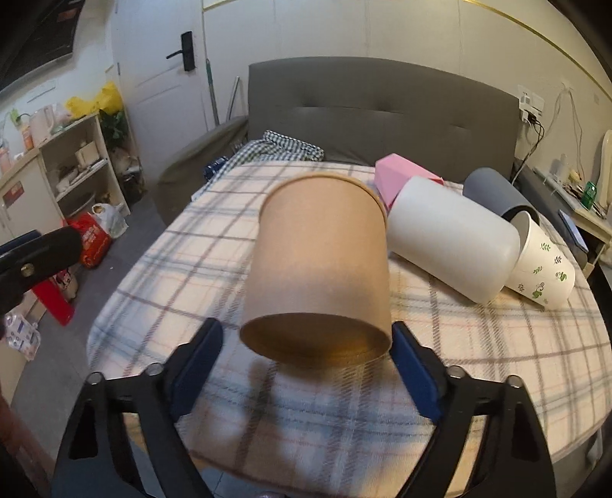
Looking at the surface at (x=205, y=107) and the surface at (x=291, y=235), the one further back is the surface at (x=205, y=107).
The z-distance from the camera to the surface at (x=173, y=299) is 17cm.
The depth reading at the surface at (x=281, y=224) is 12cm.
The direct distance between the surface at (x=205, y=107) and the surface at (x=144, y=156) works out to 78cm.
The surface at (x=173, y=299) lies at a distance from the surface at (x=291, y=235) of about 13cm.
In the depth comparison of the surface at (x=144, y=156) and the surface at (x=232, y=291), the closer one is the surface at (x=232, y=291).
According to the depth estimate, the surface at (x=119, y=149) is 124cm from the camera.
